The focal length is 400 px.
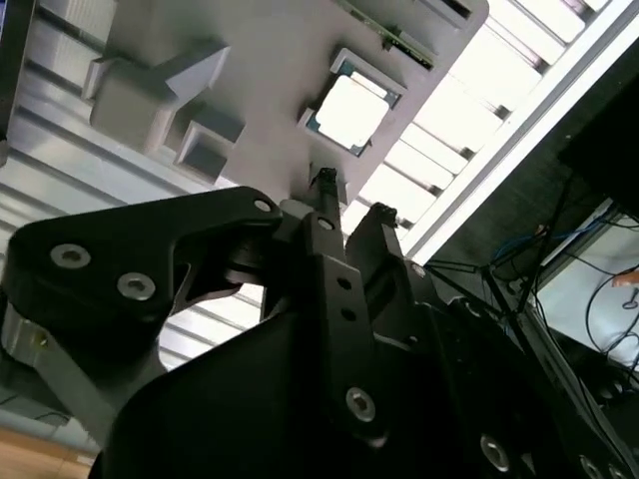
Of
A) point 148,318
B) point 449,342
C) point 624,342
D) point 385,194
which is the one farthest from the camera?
point 624,342

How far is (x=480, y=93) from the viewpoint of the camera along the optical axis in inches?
11.64

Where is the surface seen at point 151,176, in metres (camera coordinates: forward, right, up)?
(0.337, -0.142, 0.053)

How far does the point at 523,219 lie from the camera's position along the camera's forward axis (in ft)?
4.298

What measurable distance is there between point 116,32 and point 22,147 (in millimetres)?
135

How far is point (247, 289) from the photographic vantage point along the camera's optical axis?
0.402 m

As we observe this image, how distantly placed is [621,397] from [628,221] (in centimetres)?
101.2

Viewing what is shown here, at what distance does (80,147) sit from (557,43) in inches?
14.71

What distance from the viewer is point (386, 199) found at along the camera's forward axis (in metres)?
0.345

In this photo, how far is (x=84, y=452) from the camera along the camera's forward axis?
821mm

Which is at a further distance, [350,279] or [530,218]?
[530,218]

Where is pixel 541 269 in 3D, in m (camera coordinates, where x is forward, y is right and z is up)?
(1.285, 0.731, -0.105)

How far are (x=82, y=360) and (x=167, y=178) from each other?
29.8cm

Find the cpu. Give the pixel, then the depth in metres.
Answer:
(351,110), 0.284 metres

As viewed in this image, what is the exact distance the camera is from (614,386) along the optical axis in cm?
166.2

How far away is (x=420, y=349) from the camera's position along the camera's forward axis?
0.092 metres

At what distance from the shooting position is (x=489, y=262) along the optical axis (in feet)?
4.607

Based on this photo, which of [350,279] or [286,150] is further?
[286,150]
